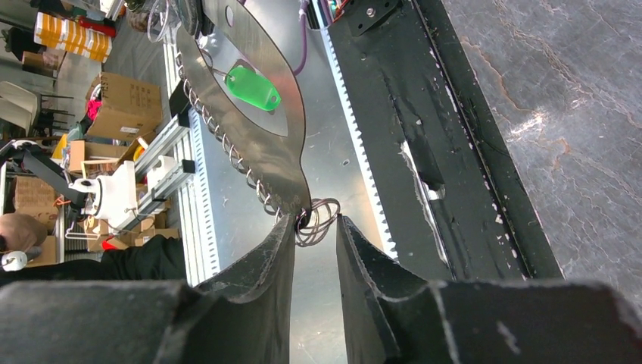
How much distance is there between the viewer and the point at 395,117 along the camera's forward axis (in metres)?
0.371

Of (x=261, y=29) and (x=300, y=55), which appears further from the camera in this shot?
(x=300, y=55)

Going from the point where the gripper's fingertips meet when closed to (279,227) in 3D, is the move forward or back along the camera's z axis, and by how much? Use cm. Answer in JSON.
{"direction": "back", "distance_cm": 2.5}

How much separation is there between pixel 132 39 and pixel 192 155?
3.636 meters

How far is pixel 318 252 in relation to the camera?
438mm

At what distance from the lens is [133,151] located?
2.716 metres

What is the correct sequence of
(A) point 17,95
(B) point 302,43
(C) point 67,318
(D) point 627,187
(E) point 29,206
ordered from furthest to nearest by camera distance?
(A) point 17,95, (E) point 29,206, (B) point 302,43, (D) point 627,187, (C) point 67,318

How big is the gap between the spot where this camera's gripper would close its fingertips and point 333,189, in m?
0.280

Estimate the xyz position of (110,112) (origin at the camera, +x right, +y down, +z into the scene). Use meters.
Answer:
(-1.636, -0.547, 2.526)

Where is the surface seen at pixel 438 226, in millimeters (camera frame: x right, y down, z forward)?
(121, 45, 332)

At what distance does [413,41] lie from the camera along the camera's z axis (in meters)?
0.367

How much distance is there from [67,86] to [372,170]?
538.3 cm

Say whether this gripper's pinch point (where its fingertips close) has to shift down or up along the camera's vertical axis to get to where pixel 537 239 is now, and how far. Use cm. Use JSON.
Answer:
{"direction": "down", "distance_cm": 3.1}

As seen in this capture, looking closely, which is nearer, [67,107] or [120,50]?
[120,50]

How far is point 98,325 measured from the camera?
0.104ft

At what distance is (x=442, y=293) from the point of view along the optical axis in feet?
0.110

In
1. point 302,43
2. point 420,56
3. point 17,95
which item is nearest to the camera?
point 420,56

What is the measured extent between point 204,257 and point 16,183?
310.9cm

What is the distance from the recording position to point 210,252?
1.996 feet

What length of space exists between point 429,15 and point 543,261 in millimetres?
276

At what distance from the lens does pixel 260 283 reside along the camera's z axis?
0.075 m

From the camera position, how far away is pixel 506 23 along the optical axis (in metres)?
0.306

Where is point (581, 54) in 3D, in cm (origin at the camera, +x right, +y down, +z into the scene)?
(21.6, -10.6, 26.6)

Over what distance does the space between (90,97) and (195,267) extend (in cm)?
276.5

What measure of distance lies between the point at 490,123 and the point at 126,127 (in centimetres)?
301.8

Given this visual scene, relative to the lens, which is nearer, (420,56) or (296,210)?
(296,210)

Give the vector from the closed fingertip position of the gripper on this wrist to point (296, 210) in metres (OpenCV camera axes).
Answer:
(-0.009, -0.004, 0.007)
